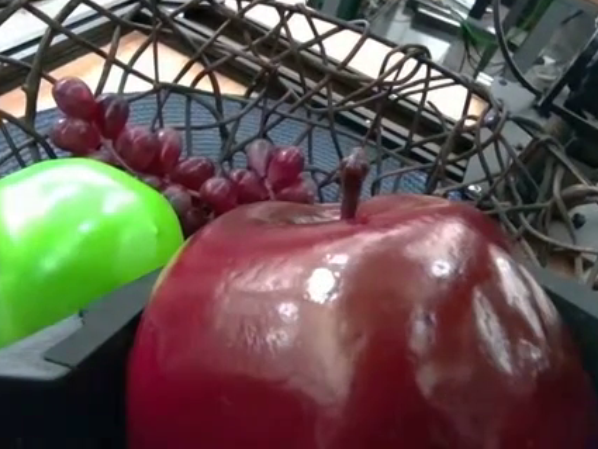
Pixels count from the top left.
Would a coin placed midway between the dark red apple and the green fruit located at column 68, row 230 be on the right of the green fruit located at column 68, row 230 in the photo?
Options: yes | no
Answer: yes
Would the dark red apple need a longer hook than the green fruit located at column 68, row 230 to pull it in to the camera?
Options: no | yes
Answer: no
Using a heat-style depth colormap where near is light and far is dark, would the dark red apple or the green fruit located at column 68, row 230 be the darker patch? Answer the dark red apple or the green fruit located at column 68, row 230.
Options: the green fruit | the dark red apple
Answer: the green fruit
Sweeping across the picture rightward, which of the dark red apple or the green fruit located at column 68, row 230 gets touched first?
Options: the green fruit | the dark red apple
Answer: the green fruit
